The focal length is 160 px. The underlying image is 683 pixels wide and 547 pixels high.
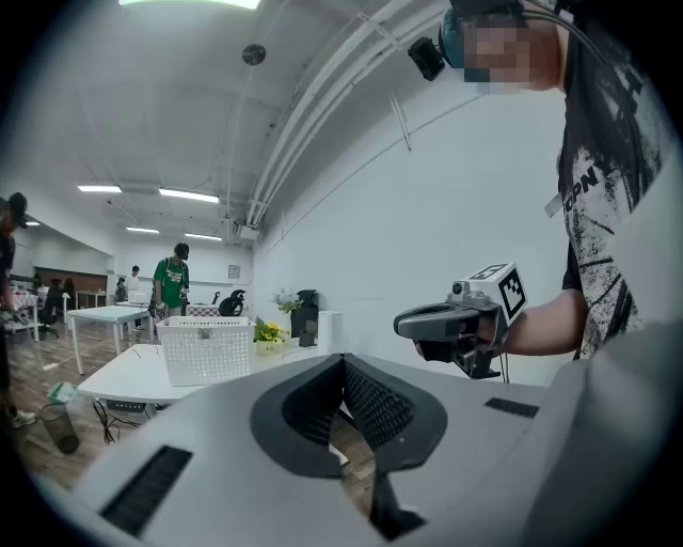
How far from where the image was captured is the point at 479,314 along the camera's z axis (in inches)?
6.56

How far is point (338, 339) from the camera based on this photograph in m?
0.80

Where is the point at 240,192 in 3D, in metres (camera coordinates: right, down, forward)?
(-2.540, -2.095, 3.445)

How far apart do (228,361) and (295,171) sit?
3176 millimetres

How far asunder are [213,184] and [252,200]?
1.72m

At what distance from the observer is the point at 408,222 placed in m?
0.89

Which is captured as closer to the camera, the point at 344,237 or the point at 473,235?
the point at 473,235

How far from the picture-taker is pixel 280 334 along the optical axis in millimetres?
865

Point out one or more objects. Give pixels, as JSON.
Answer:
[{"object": "white mesh basket", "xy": [205, 349]}]

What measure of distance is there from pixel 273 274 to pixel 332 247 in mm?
2115

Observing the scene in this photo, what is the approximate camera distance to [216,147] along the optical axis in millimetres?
2065

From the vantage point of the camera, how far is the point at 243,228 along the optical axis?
13.099 feet

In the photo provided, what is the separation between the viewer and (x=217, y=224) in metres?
4.65

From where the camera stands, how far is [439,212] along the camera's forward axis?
2.422ft

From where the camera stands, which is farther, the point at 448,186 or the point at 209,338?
the point at 448,186

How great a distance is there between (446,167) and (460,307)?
894 millimetres

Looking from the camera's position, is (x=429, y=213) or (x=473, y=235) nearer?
(x=473, y=235)

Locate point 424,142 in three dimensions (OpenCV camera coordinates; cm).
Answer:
(51.9, -83.1, 77.3)
